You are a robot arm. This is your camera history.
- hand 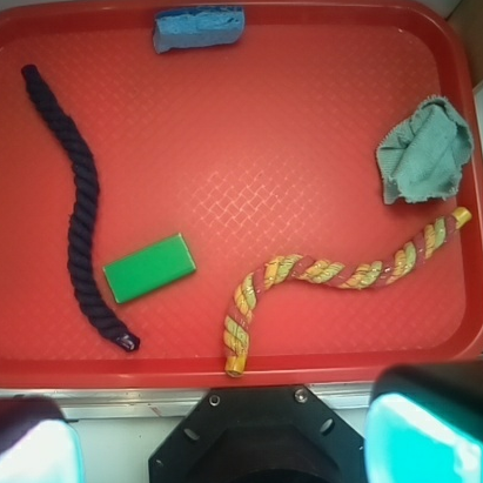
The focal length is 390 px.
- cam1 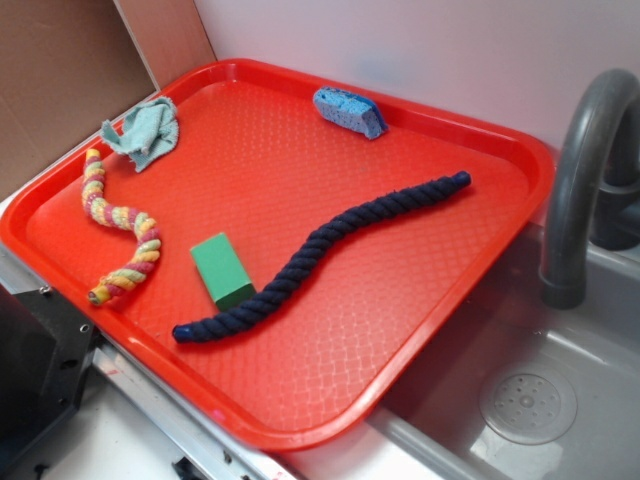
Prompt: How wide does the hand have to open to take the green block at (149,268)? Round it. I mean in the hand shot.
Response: 1 in

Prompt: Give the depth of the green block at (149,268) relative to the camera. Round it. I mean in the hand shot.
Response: 11 in

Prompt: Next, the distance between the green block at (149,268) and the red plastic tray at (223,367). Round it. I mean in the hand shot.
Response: 3 in

